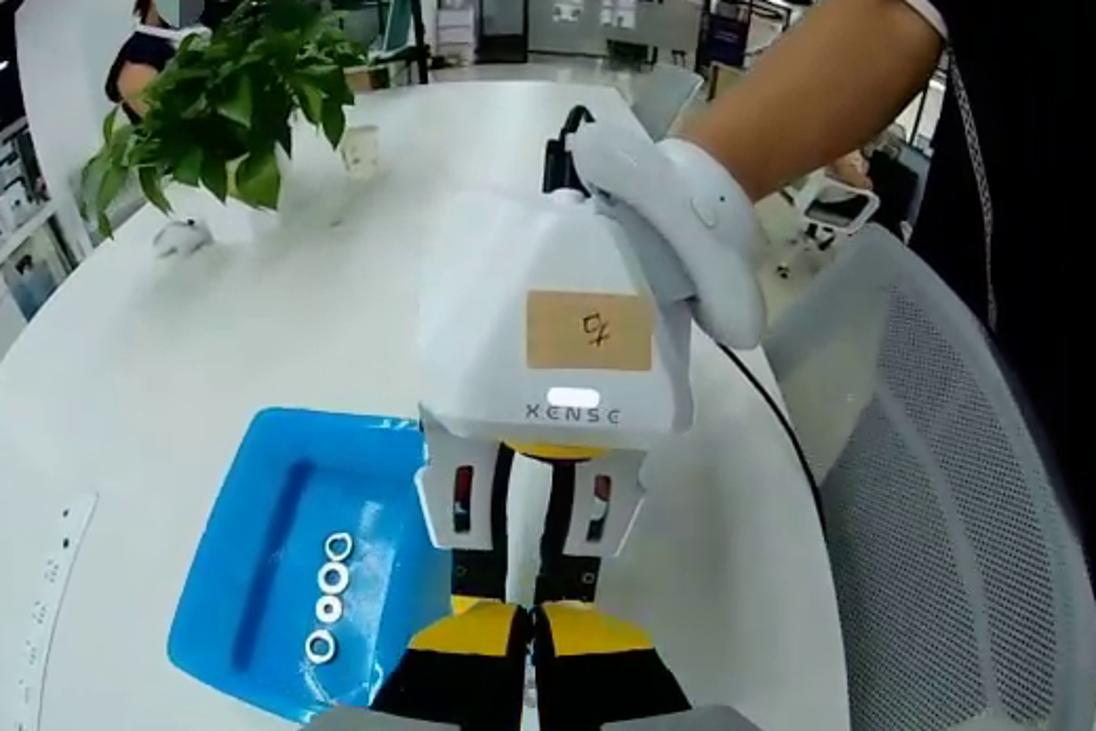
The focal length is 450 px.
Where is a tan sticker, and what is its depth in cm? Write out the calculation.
Location: (576, 329)
Edge pixels: (527, 329), (651, 332)
Size in the image = √((651 - 527)² + (332 - 329)²) = 124 px
Physical size ≈ 2.5 cm
Distance from the camera = focal length × physical size / size in the image = 450 × 2.5 / 124 = 9.1 cm
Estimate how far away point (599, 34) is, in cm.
431.3
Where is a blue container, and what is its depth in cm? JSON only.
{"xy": [310, 477], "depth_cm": 26.8}
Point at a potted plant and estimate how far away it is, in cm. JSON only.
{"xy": [226, 102], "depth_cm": 28.2}
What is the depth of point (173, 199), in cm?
41.5
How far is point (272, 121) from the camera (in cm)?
35.7
